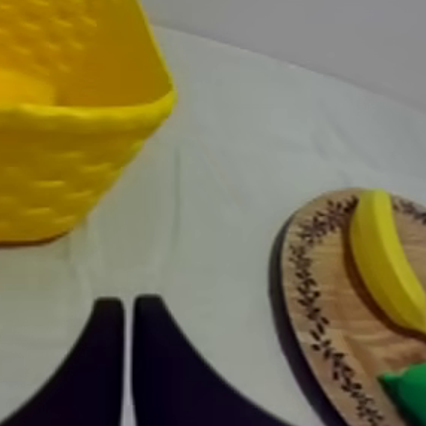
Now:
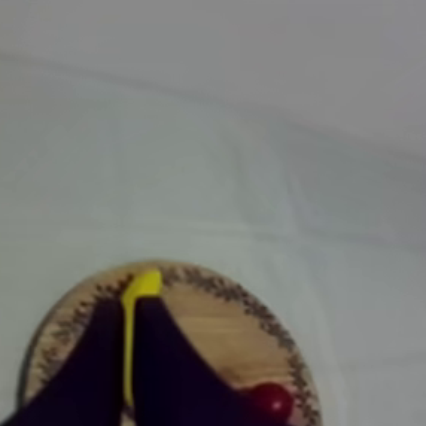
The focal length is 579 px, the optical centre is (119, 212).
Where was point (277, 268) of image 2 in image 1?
out of view
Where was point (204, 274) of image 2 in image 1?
[418, 210]
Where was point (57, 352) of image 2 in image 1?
[305, 251]
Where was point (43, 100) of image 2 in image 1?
[231, 74]
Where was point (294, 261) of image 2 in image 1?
out of view
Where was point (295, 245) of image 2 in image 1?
out of view
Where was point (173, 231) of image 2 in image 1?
[376, 181]
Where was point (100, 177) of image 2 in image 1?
[299, 133]
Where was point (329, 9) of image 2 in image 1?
out of view
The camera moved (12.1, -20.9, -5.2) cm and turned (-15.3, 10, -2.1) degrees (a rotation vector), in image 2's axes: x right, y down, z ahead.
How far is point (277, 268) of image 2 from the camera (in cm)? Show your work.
Same point in image 1: out of view, so can't triangulate
Depth ≈ 69.7 cm
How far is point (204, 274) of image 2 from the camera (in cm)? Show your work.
Same point in image 1: (418, 210)
Lens distortion: too large to triangulate
Depth ≈ 61.6 cm
